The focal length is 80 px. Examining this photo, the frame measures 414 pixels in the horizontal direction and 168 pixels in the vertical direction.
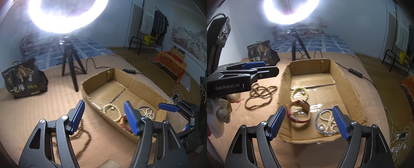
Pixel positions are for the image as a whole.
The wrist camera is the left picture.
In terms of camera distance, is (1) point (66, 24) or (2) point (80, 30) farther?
(2) point (80, 30)

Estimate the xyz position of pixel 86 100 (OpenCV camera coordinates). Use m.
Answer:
(-0.055, 0.061, 0.247)

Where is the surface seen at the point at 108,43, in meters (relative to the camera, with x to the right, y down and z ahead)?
(0.117, -0.894, 1.727)

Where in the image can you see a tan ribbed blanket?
[32,103]

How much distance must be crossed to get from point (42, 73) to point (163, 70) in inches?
69.30

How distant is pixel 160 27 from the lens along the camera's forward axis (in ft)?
4.243

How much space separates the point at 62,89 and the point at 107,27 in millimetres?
1665

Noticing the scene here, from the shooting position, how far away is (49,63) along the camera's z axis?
1.486ft

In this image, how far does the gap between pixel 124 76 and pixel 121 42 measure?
1.907 metres

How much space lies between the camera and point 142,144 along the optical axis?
41 millimetres

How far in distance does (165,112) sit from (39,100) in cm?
43.7

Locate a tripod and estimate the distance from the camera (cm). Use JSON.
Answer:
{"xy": [69, 64], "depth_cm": 26.1}

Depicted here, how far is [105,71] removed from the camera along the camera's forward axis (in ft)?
0.977

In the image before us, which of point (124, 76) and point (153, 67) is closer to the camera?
point (124, 76)

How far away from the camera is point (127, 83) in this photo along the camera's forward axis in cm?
30.9

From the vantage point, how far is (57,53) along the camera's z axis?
0.598m

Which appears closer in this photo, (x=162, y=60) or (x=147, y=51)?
(x=162, y=60)

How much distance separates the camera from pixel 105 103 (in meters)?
0.256

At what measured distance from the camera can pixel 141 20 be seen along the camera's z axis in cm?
120.8

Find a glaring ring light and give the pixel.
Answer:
[67, 14]
